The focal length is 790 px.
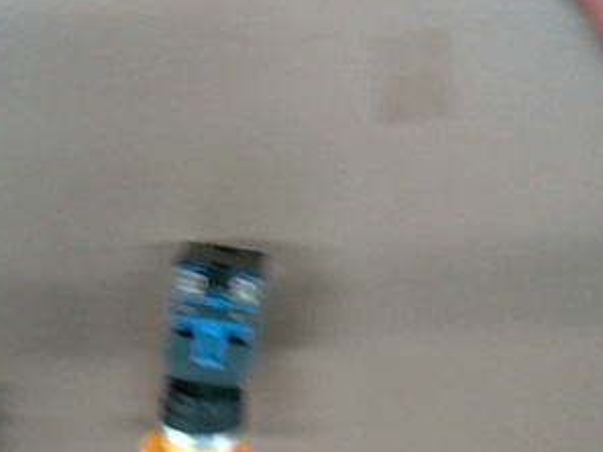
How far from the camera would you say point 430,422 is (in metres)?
0.304

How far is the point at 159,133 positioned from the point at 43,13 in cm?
5.6

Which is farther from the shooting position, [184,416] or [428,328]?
[428,328]

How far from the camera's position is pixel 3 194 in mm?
278

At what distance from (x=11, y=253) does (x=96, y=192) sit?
4.1 centimetres

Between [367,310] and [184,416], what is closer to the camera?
[184,416]

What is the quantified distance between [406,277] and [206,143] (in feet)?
0.281

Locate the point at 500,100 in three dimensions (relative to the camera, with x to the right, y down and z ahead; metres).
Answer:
(0.065, -0.042, 0.267)

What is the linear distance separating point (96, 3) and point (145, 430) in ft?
0.534

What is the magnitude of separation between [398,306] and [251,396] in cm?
6.6

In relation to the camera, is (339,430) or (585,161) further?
(339,430)

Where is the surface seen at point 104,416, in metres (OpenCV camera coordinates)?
(-0.077, 0.075, 0.306)

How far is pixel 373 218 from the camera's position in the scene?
0.280 metres

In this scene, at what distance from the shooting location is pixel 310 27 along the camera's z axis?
259 millimetres

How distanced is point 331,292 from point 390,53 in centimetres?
8.7

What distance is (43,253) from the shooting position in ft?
0.934

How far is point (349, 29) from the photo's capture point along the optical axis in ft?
0.852

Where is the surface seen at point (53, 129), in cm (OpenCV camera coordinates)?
(-8.7, -3.4, 27.0)

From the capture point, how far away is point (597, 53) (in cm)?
26.2

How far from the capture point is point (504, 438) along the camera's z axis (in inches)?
12.05

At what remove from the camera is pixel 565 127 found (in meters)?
0.269
